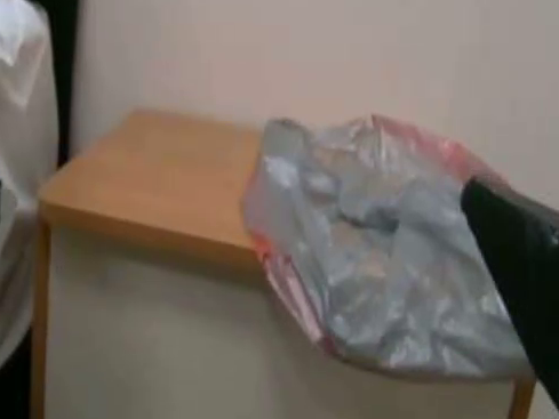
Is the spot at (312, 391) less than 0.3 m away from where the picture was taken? No.
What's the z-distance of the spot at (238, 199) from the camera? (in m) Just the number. 0.495
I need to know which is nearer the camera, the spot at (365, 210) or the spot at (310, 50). spot at (365, 210)
